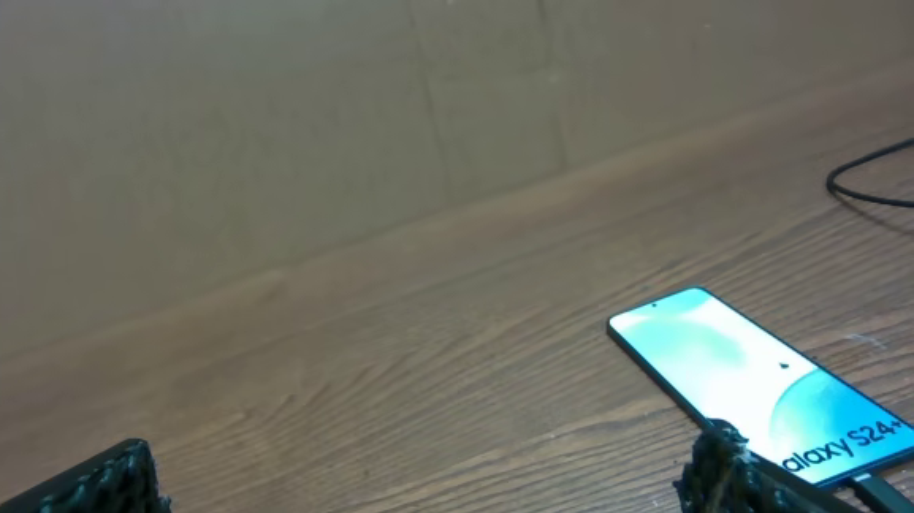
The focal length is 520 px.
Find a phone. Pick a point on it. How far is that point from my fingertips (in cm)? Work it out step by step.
Where the fingertips would meet: pixel (403, 468), depth: about 9.5 cm
Phone: pixel (740, 379), depth: about 28.8 cm
Ahead = object depth - fingertip depth = 28.8 - 9.5 = 19.3 cm
Right of the fingertips: about 18.8 cm
Down from the fingertips: about 1.8 cm
Total distance = sqrt(ahead^2 + right^2 + down^2) = sqrt(19.3^2 + 18.8^2 + 1.8^2) = 27.0 cm
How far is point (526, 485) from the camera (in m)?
0.278
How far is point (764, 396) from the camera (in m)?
0.274
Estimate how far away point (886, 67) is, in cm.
64.1
